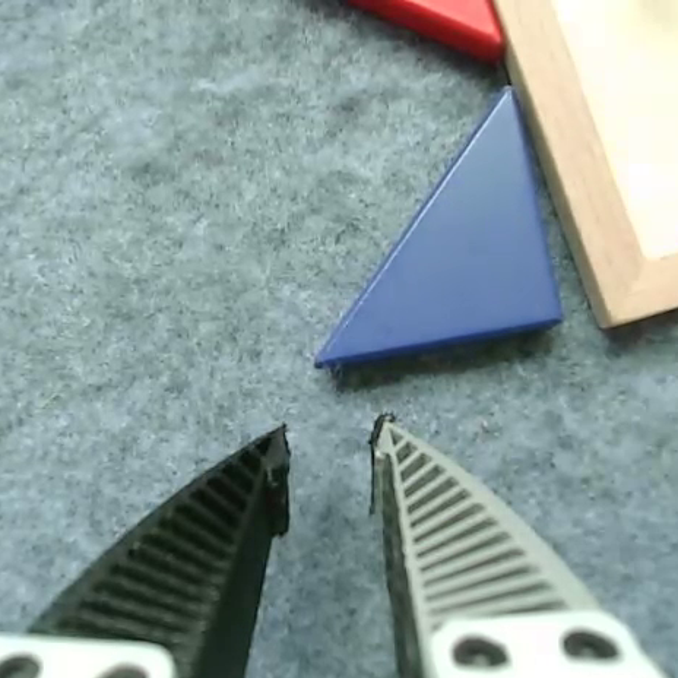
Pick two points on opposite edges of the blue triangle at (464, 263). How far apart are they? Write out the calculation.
True span ≈ 3.2 cm
Edges: (410, 225), (551, 324)
Apparent span = √((551 - 410)² + (324 - 225)²) = 172 px
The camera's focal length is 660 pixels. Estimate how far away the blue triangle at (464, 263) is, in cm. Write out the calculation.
Distance from the camera = focal length · true span / apparent span = 660 · 3.2 / 172 = 12.3 cm
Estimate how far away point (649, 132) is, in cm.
12.9
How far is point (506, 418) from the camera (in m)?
0.13
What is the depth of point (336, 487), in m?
0.14
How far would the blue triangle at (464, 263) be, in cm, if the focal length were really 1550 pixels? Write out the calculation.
Distance from the camera = focal length · true span / apparent span = 1550 · 3.2 / 172 = 28.8 cm
